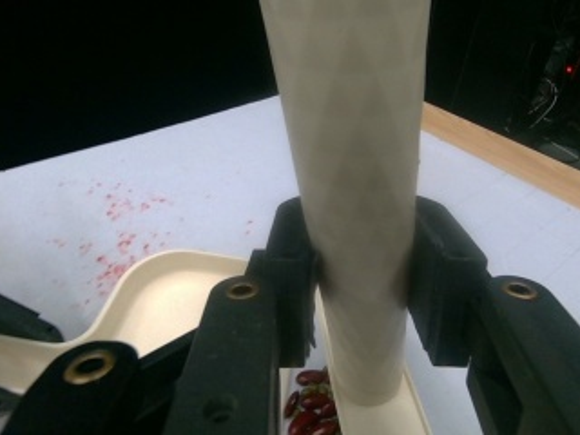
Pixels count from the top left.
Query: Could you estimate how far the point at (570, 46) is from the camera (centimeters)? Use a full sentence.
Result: The point at (570, 46) lies at roughly 148.8 cm from the camera.
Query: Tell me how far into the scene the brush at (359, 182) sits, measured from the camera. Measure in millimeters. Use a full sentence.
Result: Along the camera's viewing axis, the brush at (359, 182) is 70 mm out.
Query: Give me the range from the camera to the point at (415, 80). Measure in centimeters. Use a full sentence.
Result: Seen from the camera, the point at (415, 80) lies at a depth of 6.2 cm.
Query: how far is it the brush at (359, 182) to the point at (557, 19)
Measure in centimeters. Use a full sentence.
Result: The vector from the brush at (359, 182) to the point at (557, 19) has a length of 187.2 cm.
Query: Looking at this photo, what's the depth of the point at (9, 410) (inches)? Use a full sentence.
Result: The range from the camera to the point at (9, 410) is 7.2 in.
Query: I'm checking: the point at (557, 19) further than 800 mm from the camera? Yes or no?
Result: Yes.
